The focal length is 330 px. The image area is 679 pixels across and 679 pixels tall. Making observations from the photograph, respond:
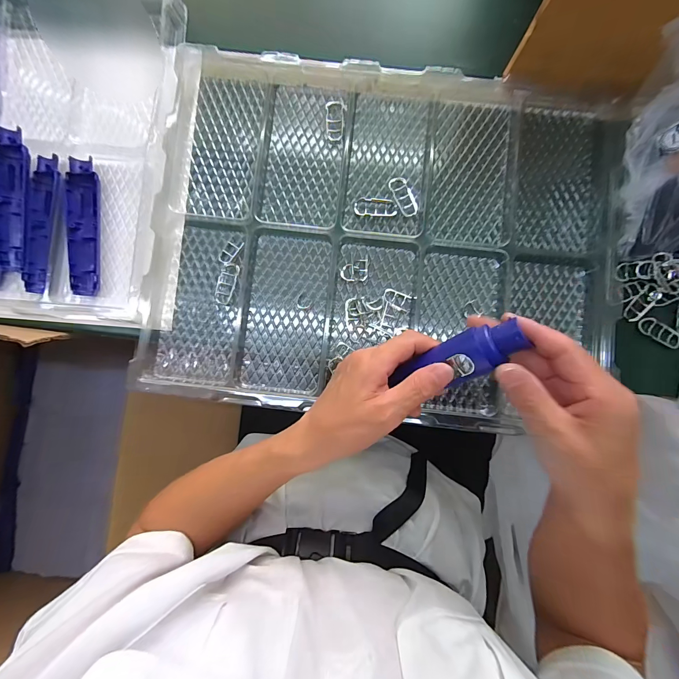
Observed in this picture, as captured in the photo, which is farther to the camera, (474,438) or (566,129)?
(474,438)

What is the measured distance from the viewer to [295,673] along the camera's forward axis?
0.745 ft

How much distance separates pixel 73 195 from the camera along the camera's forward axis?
0.404 meters

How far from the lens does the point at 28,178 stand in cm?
40.3

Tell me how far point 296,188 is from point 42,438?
792mm

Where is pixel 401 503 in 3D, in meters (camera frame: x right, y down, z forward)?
(0.071, 0.188, 0.375)

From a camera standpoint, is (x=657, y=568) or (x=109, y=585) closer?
(x=109, y=585)

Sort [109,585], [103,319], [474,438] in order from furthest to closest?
[474,438]
[103,319]
[109,585]

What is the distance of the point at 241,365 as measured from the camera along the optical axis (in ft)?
1.308

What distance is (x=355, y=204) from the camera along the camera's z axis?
0.413 meters

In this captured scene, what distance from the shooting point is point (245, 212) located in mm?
414

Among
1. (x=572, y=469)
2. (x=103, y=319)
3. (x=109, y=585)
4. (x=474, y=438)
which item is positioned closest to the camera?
(x=572, y=469)

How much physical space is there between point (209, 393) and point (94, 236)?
0.810 feet

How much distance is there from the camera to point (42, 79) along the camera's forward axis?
0.430 meters

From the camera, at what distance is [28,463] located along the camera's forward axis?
0.712 meters

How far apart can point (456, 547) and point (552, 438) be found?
29.8 centimetres

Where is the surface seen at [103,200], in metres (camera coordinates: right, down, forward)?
(-0.299, -0.176, 0.414)

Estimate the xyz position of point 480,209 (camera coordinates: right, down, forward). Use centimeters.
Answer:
(17.8, -16.4, 41.4)

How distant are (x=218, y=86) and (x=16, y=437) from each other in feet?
2.600

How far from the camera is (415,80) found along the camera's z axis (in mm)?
426

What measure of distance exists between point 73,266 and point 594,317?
627 mm

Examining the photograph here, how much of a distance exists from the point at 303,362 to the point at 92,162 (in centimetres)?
36.6
